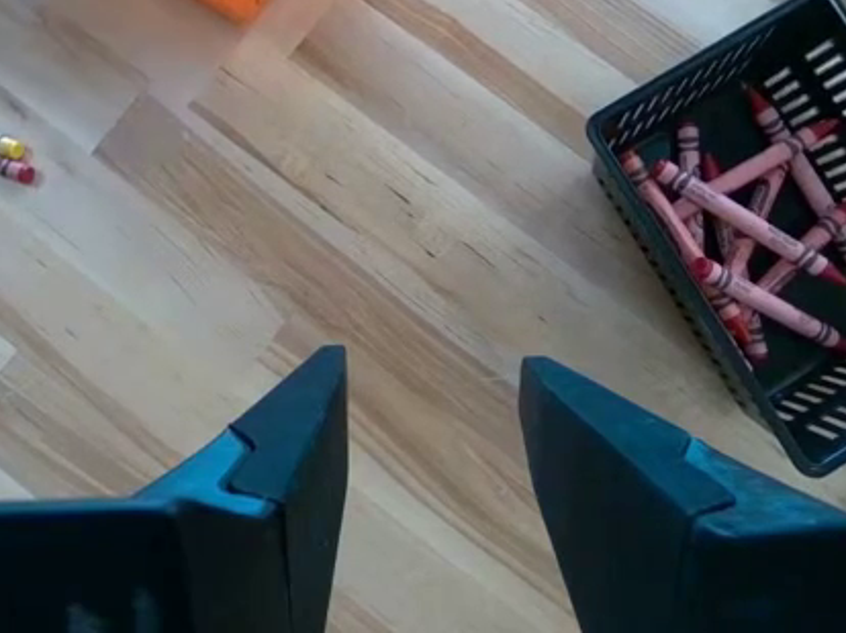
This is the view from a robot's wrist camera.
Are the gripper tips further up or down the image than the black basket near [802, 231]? Down.
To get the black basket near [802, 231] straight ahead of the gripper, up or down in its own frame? Down.
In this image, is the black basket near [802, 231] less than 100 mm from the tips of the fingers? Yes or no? No.
